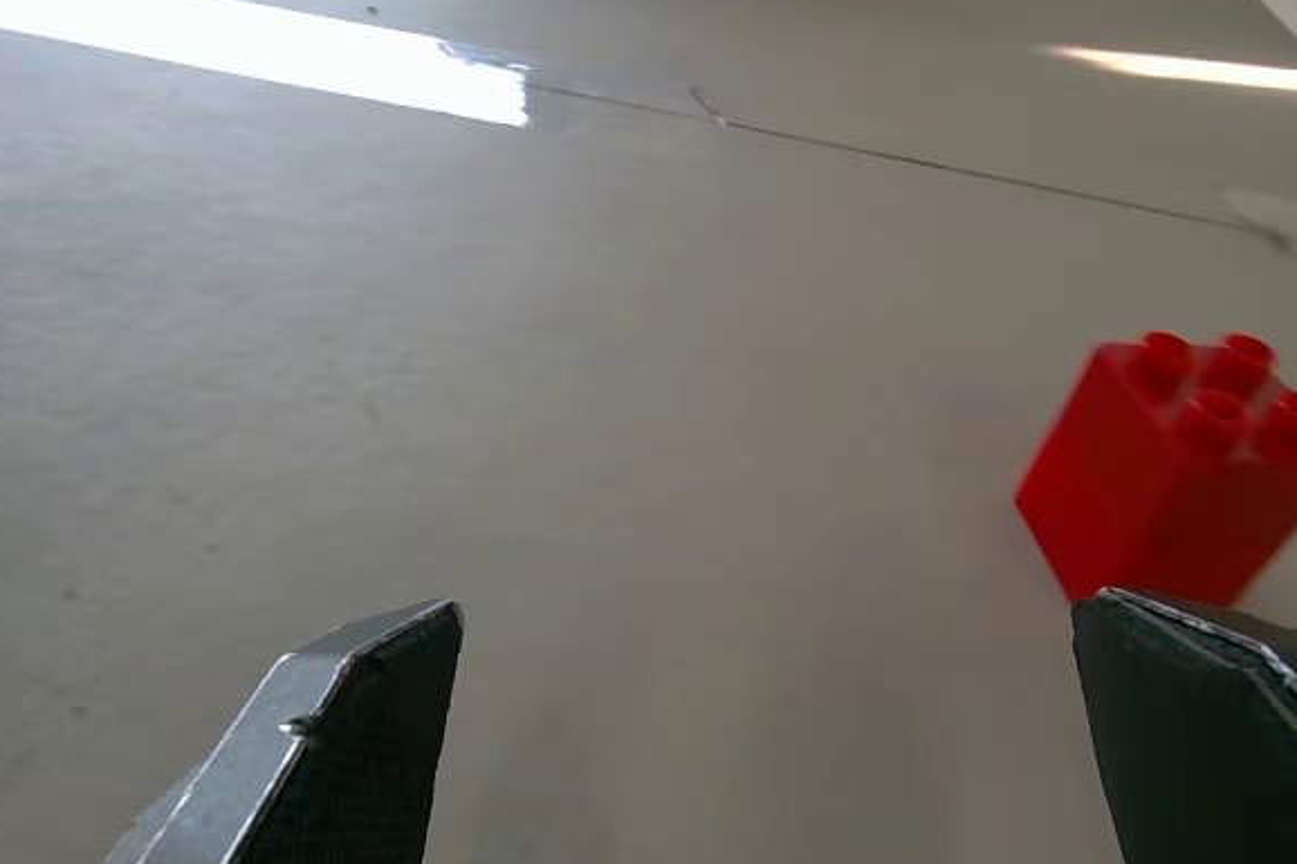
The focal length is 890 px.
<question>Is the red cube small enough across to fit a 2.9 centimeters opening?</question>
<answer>no</answer>
